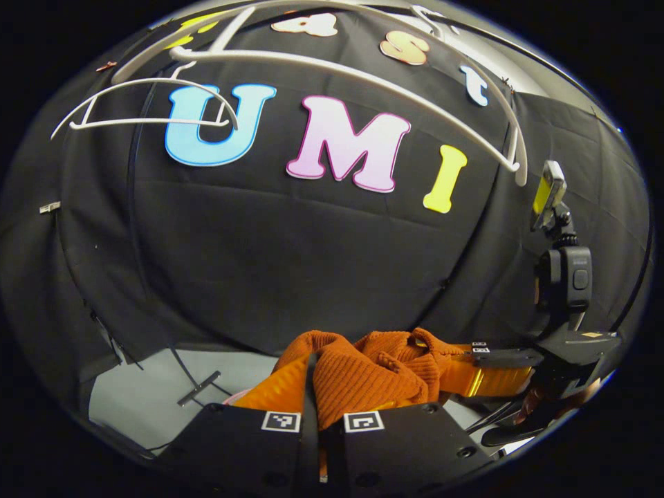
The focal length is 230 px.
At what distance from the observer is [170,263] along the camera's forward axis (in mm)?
586

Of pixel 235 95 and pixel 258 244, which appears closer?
pixel 235 95

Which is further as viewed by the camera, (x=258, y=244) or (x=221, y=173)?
(x=258, y=244)

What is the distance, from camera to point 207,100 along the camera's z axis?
0.40 m

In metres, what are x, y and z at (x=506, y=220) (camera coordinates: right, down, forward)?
(0.602, -0.111, 0.581)

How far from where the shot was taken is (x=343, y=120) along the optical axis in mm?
527

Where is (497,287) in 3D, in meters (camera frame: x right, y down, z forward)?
(0.569, 0.145, 0.592)

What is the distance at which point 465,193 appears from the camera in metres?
0.65

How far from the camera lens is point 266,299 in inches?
29.31

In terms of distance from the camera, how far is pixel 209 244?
0.59m

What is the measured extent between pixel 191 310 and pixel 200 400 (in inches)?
16.98

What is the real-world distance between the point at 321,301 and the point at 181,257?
52.4cm

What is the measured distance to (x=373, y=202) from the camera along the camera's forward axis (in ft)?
2.17

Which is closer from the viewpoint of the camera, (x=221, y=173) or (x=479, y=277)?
(x=221, y=173)

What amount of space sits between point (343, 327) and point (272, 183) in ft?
2.26

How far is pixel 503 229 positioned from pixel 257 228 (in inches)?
31.86

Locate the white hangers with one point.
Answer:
(333, 65)

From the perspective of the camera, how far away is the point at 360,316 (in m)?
0.85
